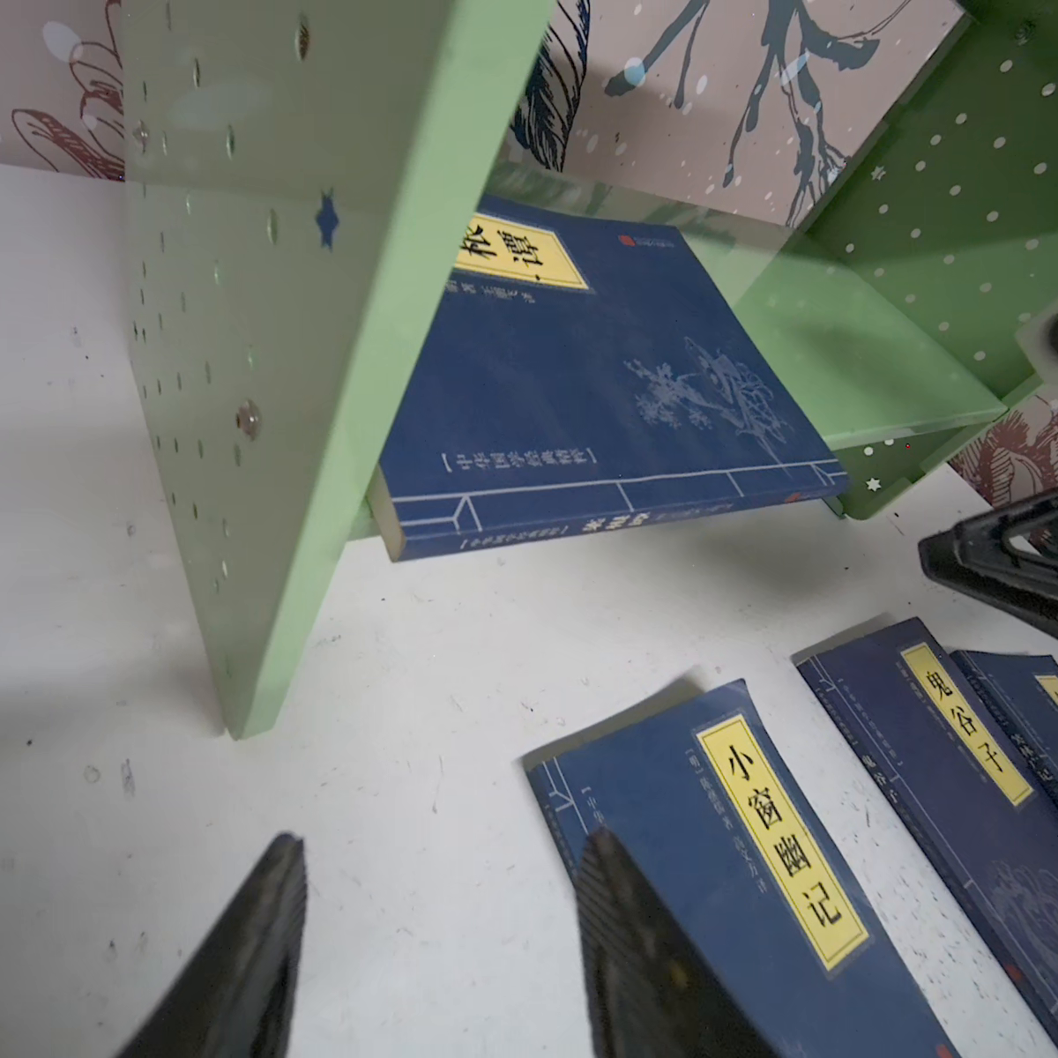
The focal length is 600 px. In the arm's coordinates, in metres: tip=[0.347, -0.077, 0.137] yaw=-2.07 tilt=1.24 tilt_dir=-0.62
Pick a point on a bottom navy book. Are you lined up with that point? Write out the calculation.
Bottom navy book: at (676, 777)
Going straight down, the gripper lands at: (293, 985)
Gap right in the picture ≈ 0.154 m
Gap up in the picture ≈ 0.073 m
Picture right, in the arm's axes = (cos(yaw), sin(yaw)) = (cos(-2.07), sin(-2.07)) = (-0.479, -0.878)
Picture up, in the arm's axes = (-sin(yaw), cos(yaw)) = (0.878, -0.479)
Move = gap right × picture right + gap up × picture up = 0.154 × (-0.479, -0.878) + 0.073 × (0.878, -0.479) = (-0.010, -0.170) m
Goal = tip + move = (0.347, -0.077) + (-0.010, -0.170) = (0.337, -0.247) m
Distance to move = √((-0.010)² + (-0.170)²) = 0.170 m
Lined up (within 0.02 m)? 0.170 ≥ 0.02, so no
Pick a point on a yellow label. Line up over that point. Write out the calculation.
Yellow label: at (800, 868)
Going straight down, the gripper lands at: (293, 985)
Gap right in the picture ≈ 0.208 m
Gap up in the picture ≈ 0.043 m
Picture right, in the arm's axes = (cos(yaw), sin(yaw)) = (cos(-2.07), sin(-2.07)) = (-0.479, -0.878)
Picture up, in the arm's axes = (-sin(yaw), cos(yaw)) = (0.878, -0.479)
Move = gap right × picture right + gap up × picture up = 0.208 × (-0.479, -0.878) + 0.043 × (0.878, -0.479) = (-0.062, -0.203) m
Goal = tip + move = (0.347, -0.077) + (-0.062, -0.203) = (0.285, -0.280) m
Distance to move = √((-0.062)² + (-0.203)²) = 0.212 m
Lined up already (within 0.02 m)? 0.212 ≥ 0.02, so no
